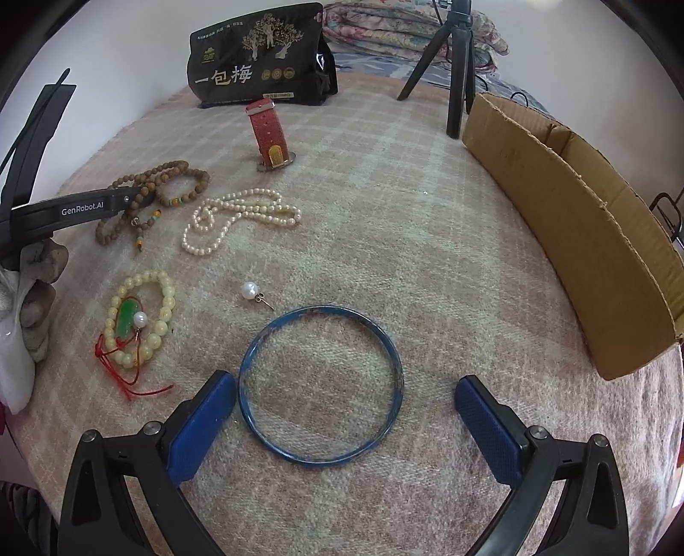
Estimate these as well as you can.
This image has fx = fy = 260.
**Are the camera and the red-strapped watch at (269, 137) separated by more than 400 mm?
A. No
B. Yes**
A.

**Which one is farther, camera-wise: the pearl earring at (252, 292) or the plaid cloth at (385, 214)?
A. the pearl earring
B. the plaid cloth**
B.

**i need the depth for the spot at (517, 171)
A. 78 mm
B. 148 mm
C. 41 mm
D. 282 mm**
B.

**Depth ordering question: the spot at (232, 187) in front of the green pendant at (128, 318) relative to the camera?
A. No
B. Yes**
A.

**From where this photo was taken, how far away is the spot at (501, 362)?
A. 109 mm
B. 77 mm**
A.

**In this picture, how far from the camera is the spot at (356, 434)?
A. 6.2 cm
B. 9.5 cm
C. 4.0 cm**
B.

